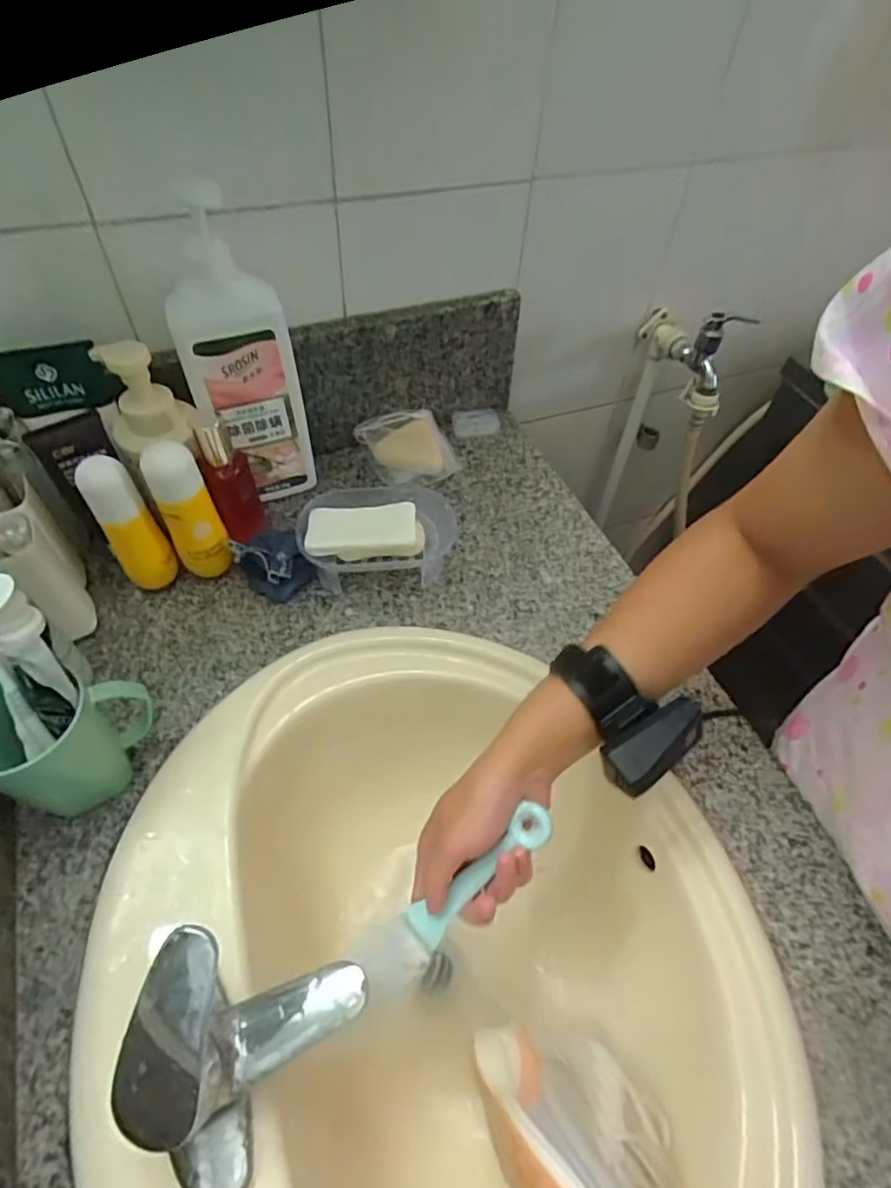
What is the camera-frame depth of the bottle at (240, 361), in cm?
56.4
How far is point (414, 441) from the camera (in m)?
0.686
